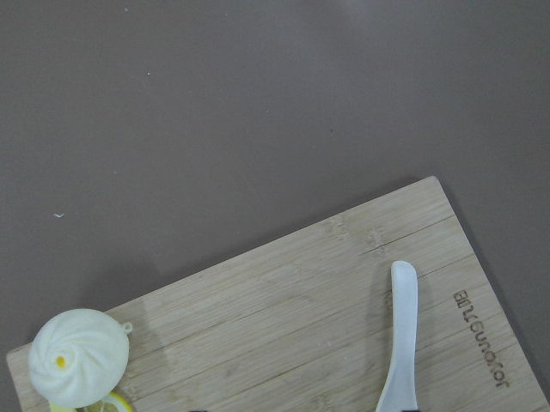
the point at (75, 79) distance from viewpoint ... 13.0 in.
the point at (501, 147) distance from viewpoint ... 12.7 in.
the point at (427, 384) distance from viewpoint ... 10.9 in.
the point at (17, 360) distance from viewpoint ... 10.8 in.
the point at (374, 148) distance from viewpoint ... 12.7 in.
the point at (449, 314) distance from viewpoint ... 11.3 in.
